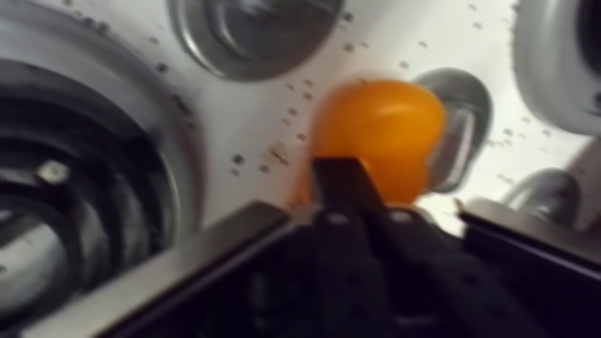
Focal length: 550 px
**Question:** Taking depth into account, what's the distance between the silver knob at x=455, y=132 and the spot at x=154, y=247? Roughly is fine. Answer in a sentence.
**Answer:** The distance of the silver knob at x=455, y=132 from the spot at x=154, y=247 is about 11 cm.

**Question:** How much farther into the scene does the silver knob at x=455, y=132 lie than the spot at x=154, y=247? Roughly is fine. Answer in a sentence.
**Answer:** The silver knob at x=455, y=132 sits deeper in the scene than the spot at x=154, y=247, by 4 cm.

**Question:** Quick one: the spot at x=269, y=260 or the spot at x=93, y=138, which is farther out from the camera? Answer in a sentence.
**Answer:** Of the spot at x=93, y=138 and the spot at x=269, y=260, the one with the larger depth is the spot at x=93, y=138.

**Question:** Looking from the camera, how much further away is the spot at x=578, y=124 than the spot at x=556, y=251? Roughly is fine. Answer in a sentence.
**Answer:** The extra depth of the spot at x=578, y=124 over the spot at x=556, y=251 is 12 cm.

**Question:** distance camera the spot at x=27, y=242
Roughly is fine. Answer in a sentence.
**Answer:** From where the picture was taken, the spot at x=27, y=242 is about 16 cm away.

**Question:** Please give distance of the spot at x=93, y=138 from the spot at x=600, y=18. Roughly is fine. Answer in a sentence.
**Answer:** Measured point to point, the spot at x=93, y=138 and the spot at x=600, y=18 are 18 cm apart.

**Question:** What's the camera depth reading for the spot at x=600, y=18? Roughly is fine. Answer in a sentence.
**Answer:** Measured from the camera, the spot at x=600, y=18 is 20 cm away.

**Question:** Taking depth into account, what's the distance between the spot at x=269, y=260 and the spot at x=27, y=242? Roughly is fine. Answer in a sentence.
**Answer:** The straight-line distance between the spot at x=269, y=260 and the spot at x=27, y=242 is 8 cm.

